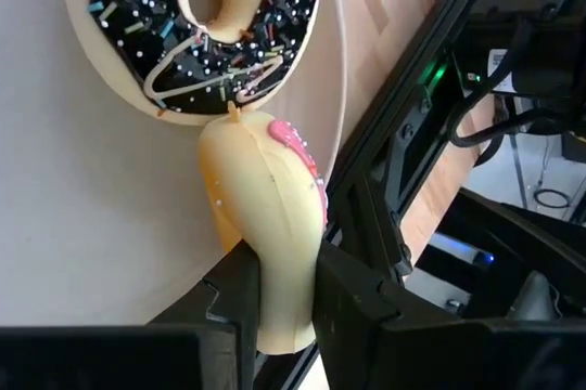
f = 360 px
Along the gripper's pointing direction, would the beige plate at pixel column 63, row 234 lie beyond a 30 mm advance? No
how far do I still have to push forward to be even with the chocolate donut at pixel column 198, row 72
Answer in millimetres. 21 mm
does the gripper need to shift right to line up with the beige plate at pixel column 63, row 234 No
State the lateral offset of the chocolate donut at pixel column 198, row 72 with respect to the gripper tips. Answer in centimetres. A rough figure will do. Left 3 cm
